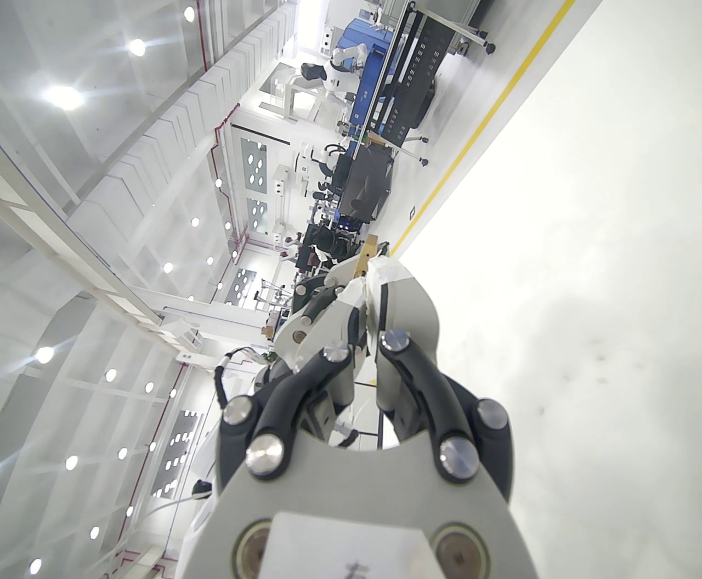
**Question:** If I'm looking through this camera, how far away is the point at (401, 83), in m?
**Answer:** 2.427

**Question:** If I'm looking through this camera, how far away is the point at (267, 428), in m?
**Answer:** 0.069

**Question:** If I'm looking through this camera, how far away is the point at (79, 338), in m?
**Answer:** 3.085

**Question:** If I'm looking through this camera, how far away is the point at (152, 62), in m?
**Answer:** 3.125

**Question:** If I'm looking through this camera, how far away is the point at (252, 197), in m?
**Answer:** 6.280

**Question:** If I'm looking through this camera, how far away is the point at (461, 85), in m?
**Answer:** 2.482

